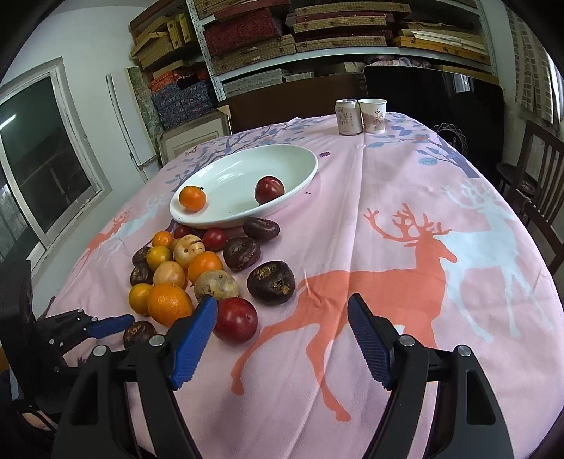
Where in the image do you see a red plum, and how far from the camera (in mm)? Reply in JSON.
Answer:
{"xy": [235, 320], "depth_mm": 153}

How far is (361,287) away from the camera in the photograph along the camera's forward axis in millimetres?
177

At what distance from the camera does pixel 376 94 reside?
89.5 cm

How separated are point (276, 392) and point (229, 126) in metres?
1.423

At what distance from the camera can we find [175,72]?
1149 millimetres

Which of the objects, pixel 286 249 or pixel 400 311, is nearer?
pixel 400 311

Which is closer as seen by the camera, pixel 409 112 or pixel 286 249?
pixel 286 249

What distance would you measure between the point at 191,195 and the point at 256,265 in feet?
0.565

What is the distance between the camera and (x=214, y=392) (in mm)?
129

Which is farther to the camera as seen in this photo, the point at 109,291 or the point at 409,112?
the point at 409,112

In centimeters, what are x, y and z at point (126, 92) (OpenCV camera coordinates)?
(-115.8, -109.2, 99.1)

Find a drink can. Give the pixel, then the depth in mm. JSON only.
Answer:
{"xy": [348, 116], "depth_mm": 448}

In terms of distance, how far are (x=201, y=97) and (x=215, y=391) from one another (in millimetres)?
1675

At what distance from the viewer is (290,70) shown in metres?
1.076

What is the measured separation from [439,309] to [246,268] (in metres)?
0.193

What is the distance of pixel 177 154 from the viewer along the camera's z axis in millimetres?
1384

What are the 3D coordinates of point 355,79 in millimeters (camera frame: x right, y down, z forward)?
(408, -910, 933)

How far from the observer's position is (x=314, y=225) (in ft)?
0.850

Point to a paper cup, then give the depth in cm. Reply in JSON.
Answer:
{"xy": [374, 114], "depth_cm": 41.8}

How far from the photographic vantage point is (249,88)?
1.133m
